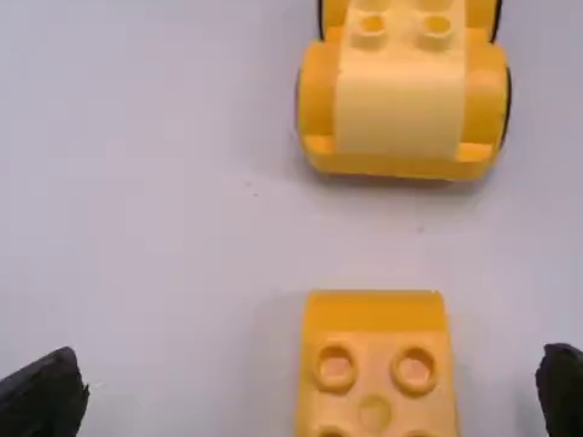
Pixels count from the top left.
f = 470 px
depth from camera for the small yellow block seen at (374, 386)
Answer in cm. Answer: About 9.6 cm.
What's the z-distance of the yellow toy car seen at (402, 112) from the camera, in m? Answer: About 0.120 m.
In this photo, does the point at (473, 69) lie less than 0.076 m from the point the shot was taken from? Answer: No.
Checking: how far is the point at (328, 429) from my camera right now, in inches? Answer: About 3.6 in.
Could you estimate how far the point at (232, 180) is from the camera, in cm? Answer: About 15.6 cm.
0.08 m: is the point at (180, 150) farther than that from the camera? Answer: Yes.
